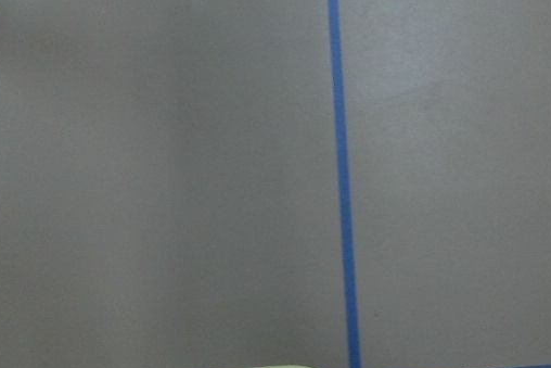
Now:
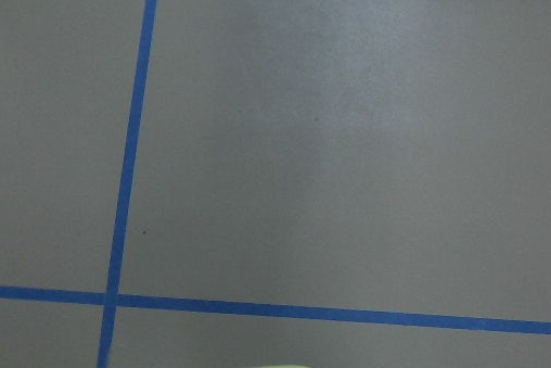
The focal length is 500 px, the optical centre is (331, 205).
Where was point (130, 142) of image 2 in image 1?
[348, 229]
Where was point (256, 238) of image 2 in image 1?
[489, 303]
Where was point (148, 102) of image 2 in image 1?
[356, 188]
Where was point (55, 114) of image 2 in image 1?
[272, 214]
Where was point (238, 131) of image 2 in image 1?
[448, 202]
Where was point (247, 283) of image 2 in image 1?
[491, 350]
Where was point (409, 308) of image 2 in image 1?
out of view
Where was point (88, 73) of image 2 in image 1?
[295, 170]
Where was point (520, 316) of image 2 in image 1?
out of view
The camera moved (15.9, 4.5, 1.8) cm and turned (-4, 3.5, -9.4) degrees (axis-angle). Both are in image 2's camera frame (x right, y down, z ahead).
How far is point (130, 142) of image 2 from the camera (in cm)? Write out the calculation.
Match in image 1: (348, 229)
Lens distortion: small
Without the rotation = (348, 229) rotated by (4, -3.5, 9.4) degrees = (316, 194)
Disparity in x = 316 - 130 = 186 px
Pixels from centre = 316 - 331 = -15 px
Depth = (focal length · move right - pixels from centre · move ahead) / disparity = (500 · 15.9 - (-15) · 1.8) / 186 = (7950 - (-27)) / 186 = 7977 / 186 = 42.9 cm
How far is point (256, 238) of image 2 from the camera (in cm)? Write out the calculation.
Match in image 1: (489, 303)
Lens distortion: small
Without the rotation = (489, 303) rotated by (4, -3.5, 9.4) degrees = (440, 287)
Disparity in x = 440 - 256 = 184 px
Pixels from centre = 440 - 331 = 109 px
Depth = (focal length · move right - pixels from centre · move ahead) / disparity = (500 · 15.9 - 109 · 1.8) / 184 = (7950 - 196.2) / 184 = 7753.8 / 184 = 42.1 cm
